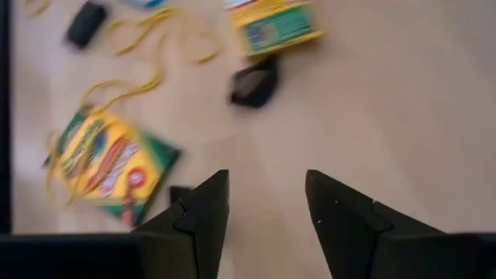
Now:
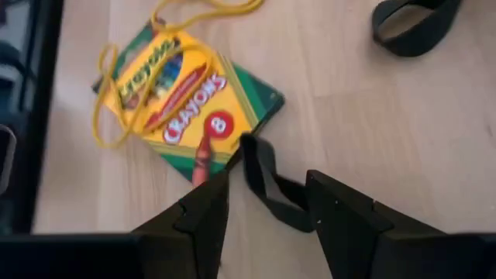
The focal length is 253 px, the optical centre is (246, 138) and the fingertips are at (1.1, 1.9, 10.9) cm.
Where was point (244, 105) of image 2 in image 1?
[153, 160]
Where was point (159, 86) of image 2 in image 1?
[92, 156]
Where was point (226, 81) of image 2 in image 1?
[139, 145]
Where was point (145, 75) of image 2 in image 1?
[82, 149]
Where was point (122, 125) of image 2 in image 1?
[68, 189]
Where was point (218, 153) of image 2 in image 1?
[138, 198]
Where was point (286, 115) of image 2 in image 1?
[183, 162]
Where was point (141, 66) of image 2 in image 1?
[78, 143]
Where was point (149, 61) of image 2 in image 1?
[84, 138]
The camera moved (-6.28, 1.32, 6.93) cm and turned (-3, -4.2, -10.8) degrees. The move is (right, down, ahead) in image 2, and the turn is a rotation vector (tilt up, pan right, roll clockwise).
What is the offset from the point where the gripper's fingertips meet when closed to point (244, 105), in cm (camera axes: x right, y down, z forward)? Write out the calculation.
Same point in image 1: (153, 160)
Lens distortion: small
Corrected for the turn = (153, 160) rotated by (3, 4.2, 10.8) degrees = (172, 131)
Disparity in x = 172 - 244 = -72 px
Pixels from centre = 172 - 246 = -74 px
Depth = (focal length * move right - pixels from centre * move ahead) / disparity = (253 * (-6.28) - (-74) * 6.93) / (-72) = (-1588.84 - (-512.82)) / (-72) = -1076.02 / (-72) = 14.9 cm
Right of the camera = (x - centre x) * depth / focal length = (244 - 246) * 14.9 / 253 = -0.1 cm
Down from the camera = (y - centre y) * depth / focal length = (105 - 138) * 14.9 / 253 = -1.9 cm
From the fingertips = (right, down, depth) - fingertips = (-0.1, -1.9, 14.9) - (1.1, 1.9, 10.9) = (-1.2, -3.8, 4.0) cm
Would closing now pinch that exact spot? no
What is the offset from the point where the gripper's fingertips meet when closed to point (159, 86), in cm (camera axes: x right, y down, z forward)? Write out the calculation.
Same point in image 1: (92, 156)
Lens distortion: small
Corrected for the turn = (92, 156) rotated by (3, 4.2, 10.8) degrees = (117, 116)
Disparity in x = 117 - 159 = -42 px
Pixels from centre = 117 - 246 = -129 px
Depth = (focal length * move right - pixels from centre * move ahead) / disparity = (253 * (-6.28) - (-129) * 6.93) / (-42) = (-1588.84 - (-893.97)) / (-42) = -694.87 / (-42) = 16.5 cm
Right of the camera = (x - centre x) * depth / focal length = (159 - 246) * 16.5 / 253 = -5.7 cm
Down from the camera = (y - centre y) * depth / focal length = (86 - 138) * 16.5 / 253 = -3.4 cm
From the fingertips = (right, down, depth) - fingertips = (-5.7, -3.4, 16.5) - (1.1, 1.9, 10.9) = (-6.8, -5.3, 5.6) cm
Would closing now pinch that exact spot? no
